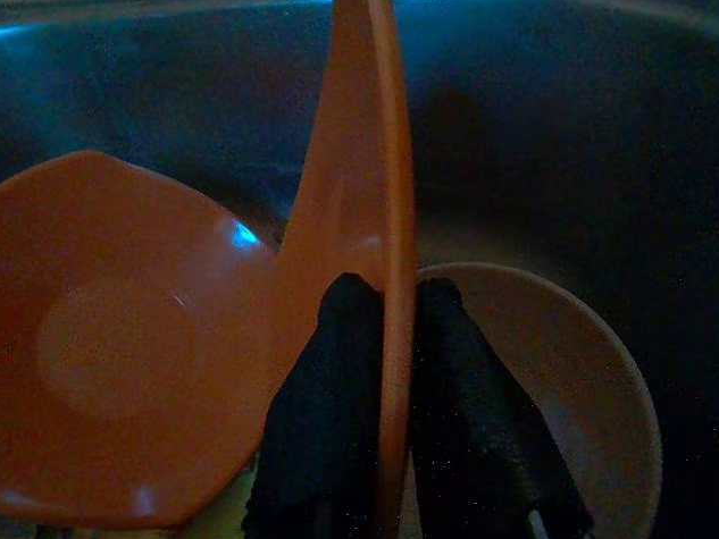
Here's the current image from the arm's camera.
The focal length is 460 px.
### I need the actual distance from pixel <17, 328> to pixel <13, 459>, not the on-screen one.
[A] 7.1 centimeters [B] 11.5 centimeters
A

### What's the camera depth reading for pixel <385, 328>?
[A] 1.9 centimeters [B] 13.5 centimeters [C] 3.6 centimeters [D] 7.0 centimeters
D

### Distance between pixel <158, 148> and pixel <588, 314> please
[A] 54.0 centimeters [B] 37.2 centimeters
B

### I want to know how far pixel <13, 459> is from the camera.
[A] 11.6 centimeters [B] 23.1 centimeters
B

### Please determine how far apart pixel <393, 38> and pixel <565, 351> are.
[A] 24.9 centimeters [B] 42.8 centimeters [C] 73.8 centimeters [D] 127.2 centimeters
A

### Is pixel <158, 148> farther from the camera than pixel <393, 38>, or is it the other way around?
[A] pixel <158, 148> [B] pixel <393, 38>
A

